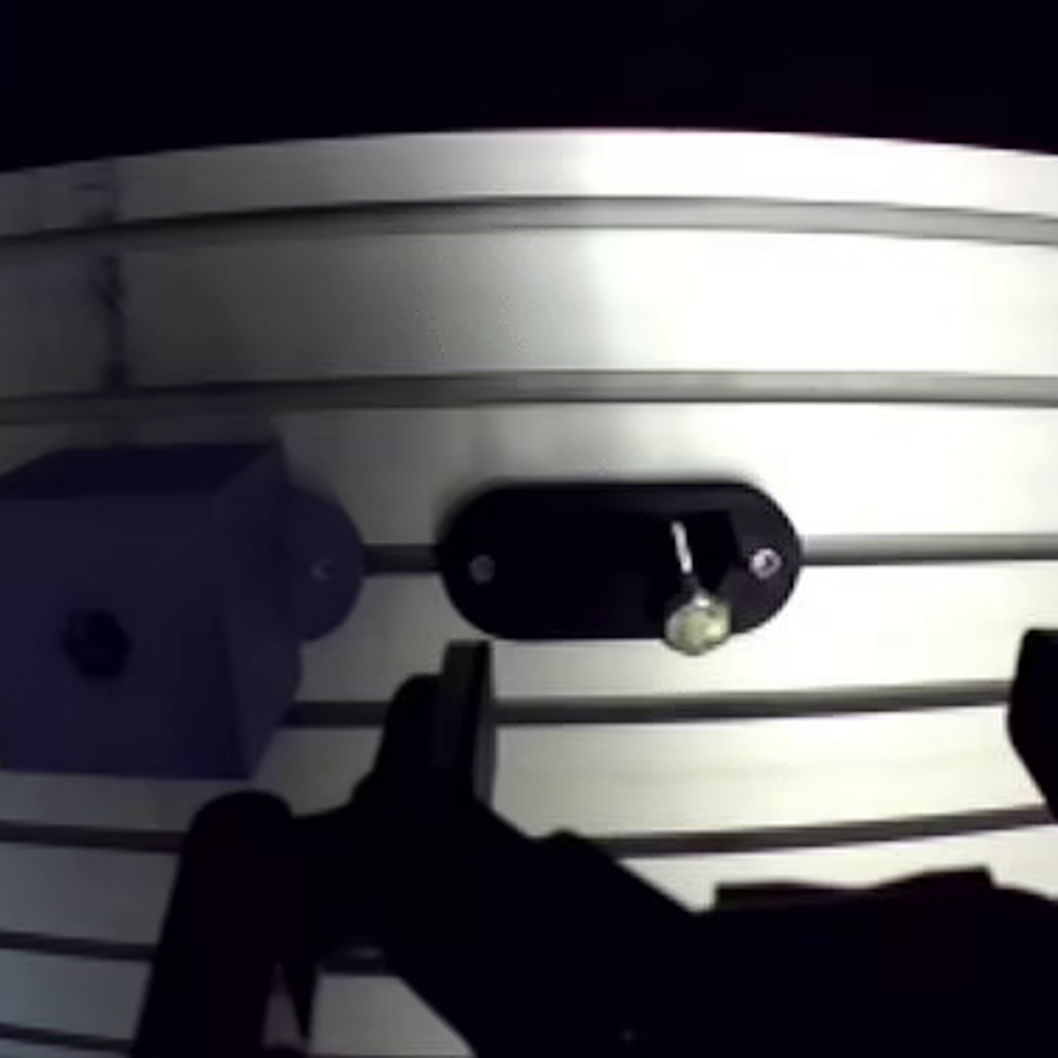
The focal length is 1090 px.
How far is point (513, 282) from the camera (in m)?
0.30
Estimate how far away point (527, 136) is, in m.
0.29
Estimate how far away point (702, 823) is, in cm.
34.4
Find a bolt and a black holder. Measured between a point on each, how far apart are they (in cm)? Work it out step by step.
Bolt: pixel (690, 617), depth ≈ 26.8 cm
Black holder: pixel (564, 550), depth ≈ 30.5 cm
Offset across the image ≈ 3.6 cm
Depth offset = 30.5 − 26.8 = 3.7 cm
Straight-line distance = √(offset across the image² + depth offset²) = √(3.6² + 3.7²) = 5.2 cm
